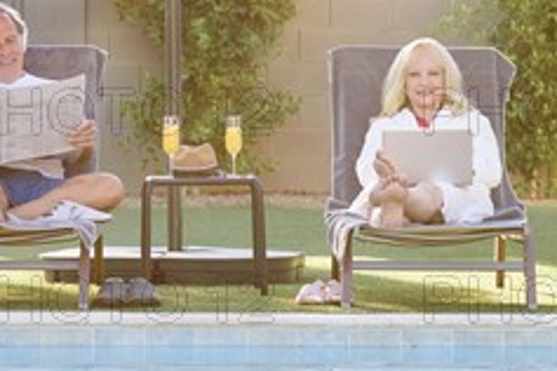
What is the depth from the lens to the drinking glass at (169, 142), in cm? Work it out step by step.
Opposite edges: (171, 114), (171, 170)
Physical size across the line of sight ≈ 19.7 cm
Apparent size = 170 − 114 = 56 px
Focal length ≈ 2150 px
Distance = focal length × physical size ÷ apparent size = 2150 × 19.7 ÷ 56 = 756.3 cm
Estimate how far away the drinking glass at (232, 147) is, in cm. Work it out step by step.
Opposite edges: (233, 115), (233, 174)
Physical size across the line of sight ≈ 21.1 cm
Apparent size = 174 − 115 = 59 px
Distance = focal length × physical size ÷ apparent size = 2150 × 21.1 ÷ 59 = 768.9 cm
